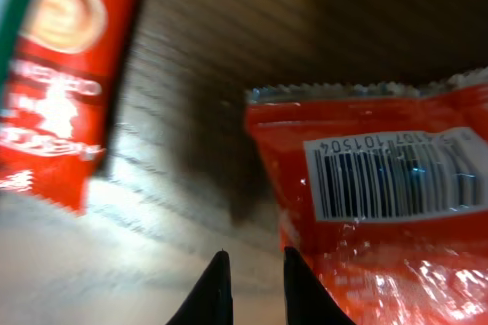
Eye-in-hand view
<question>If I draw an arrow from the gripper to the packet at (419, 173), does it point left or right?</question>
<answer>right</answer>
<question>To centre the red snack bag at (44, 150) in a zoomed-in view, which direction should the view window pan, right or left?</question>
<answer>left</answer>
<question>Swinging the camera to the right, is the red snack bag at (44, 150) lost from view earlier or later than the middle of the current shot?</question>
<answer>earlier</answer>
